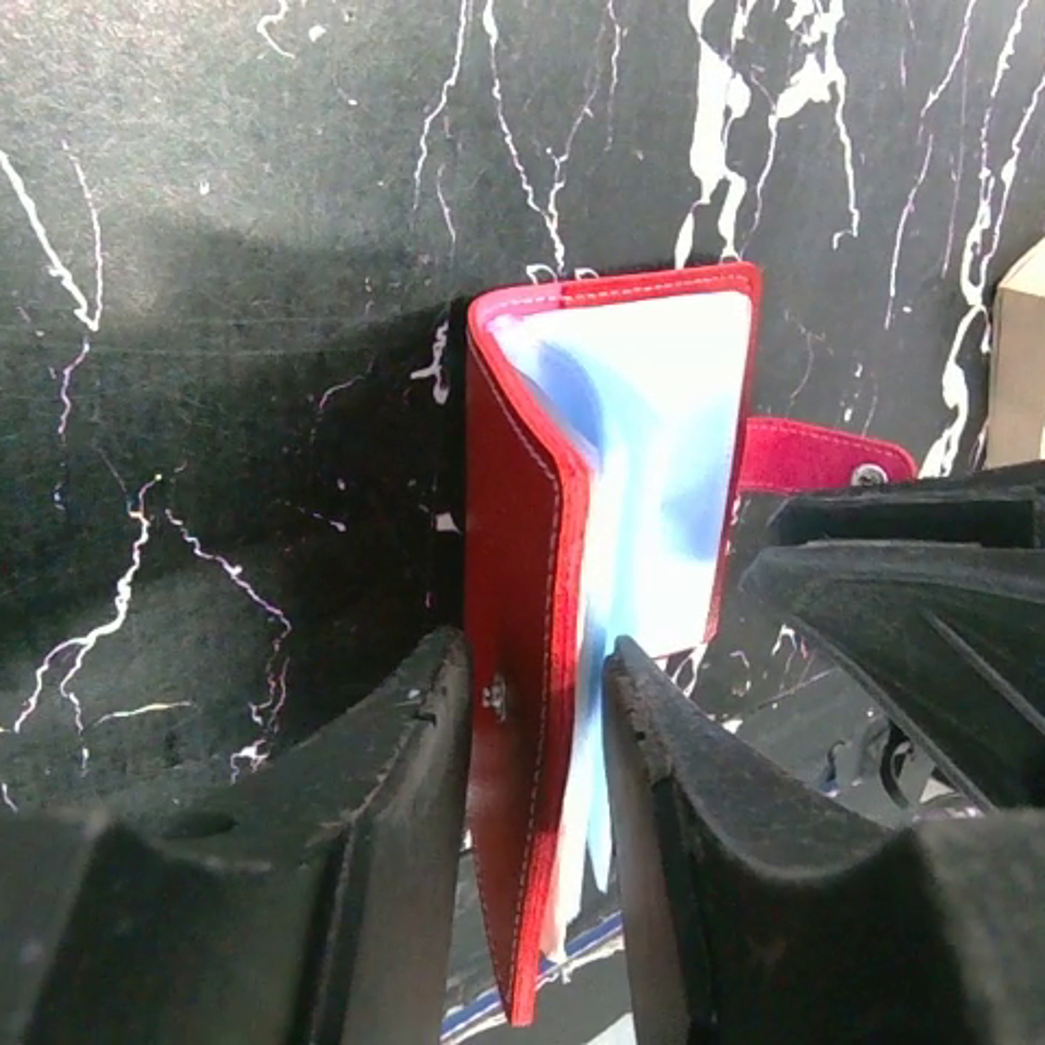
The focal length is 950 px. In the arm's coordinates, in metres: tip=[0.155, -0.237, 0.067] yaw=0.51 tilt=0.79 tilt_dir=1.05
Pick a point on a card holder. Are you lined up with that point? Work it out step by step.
Card holder: pixel (593, 353)
Spot straight below the gripper: (528, 640)
Gap right in the picture ≈ 0.045 m
Gap up in the picture ≈ 0.029 m
Picture right, in the arm's axes = (cos(yaw), sin(yaw)) = (cos(0.51), sin(0.51)) = (0.873, 0.488)
Picture up, in the arm's axes = (-sin(yaw), cos(yaw)) = (-0.488, 0.873)
Move = gap right × picture right + gap up × picture up = 0.045 × (0.873, 0.488) + 0.029 × (-0.488, 0.873) = (0.025, 0.047) m
Goal = tip + move = (0.155, -0.237) + (0.025, 0.047) = (0.180, -0.190) m
Distance to move = √(0.025² + 0.047²) = 0.053 m
Lined up (within 0.02 m)? 0.053 ≥ 0.02, so no
